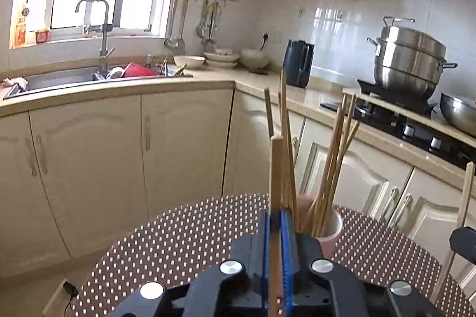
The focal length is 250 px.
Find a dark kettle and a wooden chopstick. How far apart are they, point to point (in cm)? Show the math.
Dark kettle: pixel (298, 59), depth ≈ 117.7 cm
Wooden chopstick: pixel (470, 173), depth ≈ 14.6 cm
Difference in the image plane ≈ 47.4 cm
Depth difference = 117.7 − 14.6 = 103.1 cm
Straight-line distance = √(difference in the image plane² + depth difference²) = √(47.4² + 103.1²) = 113.5 cm
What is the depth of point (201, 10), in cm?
137.8
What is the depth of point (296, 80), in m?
1.211
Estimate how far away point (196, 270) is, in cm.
30.4
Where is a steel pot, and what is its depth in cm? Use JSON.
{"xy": [410, 62], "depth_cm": 77.0}
